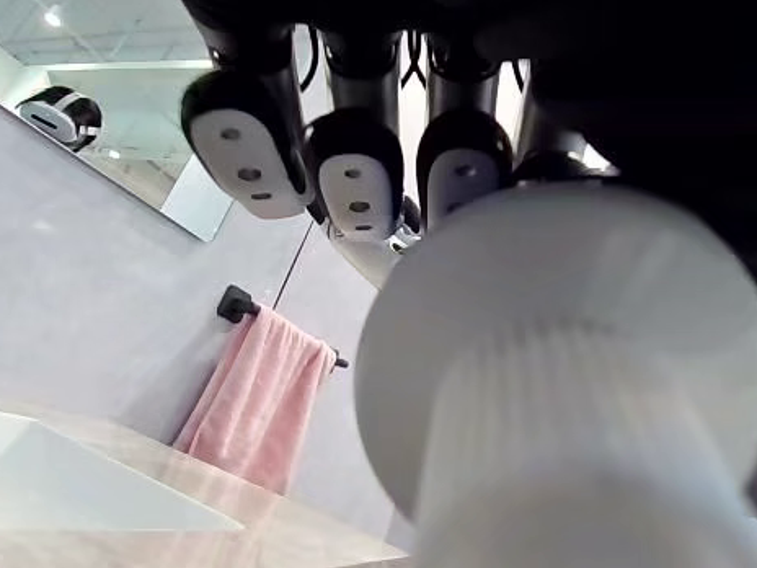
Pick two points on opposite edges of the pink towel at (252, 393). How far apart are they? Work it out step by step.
True size ≈ 19.4 cm
Endpoints: (214, 374), (307, 420)
Size in the image = √((307 − 214)² + (420 − 374)²) = 104 px
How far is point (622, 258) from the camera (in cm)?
6.3
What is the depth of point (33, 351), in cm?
57.0
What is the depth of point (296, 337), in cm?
90.6
